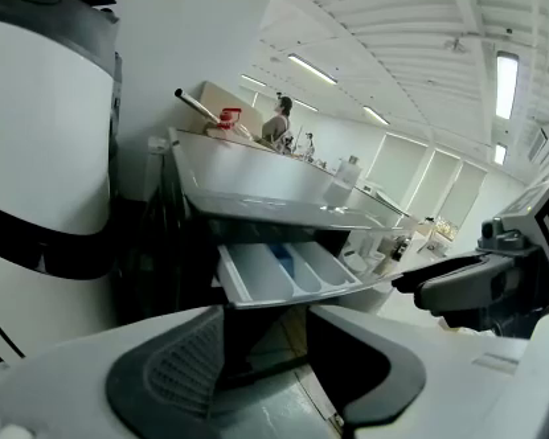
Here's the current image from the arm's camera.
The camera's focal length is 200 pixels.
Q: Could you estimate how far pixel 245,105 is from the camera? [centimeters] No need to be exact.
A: 147 cm
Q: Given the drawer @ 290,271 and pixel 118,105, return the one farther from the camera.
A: pixel 118,105
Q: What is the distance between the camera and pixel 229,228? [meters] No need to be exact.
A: 0.18 m
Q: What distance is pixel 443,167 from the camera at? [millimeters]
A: 4338 mm
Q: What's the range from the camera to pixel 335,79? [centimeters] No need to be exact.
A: 345 cm
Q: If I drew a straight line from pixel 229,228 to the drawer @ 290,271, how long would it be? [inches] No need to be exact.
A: 3 in
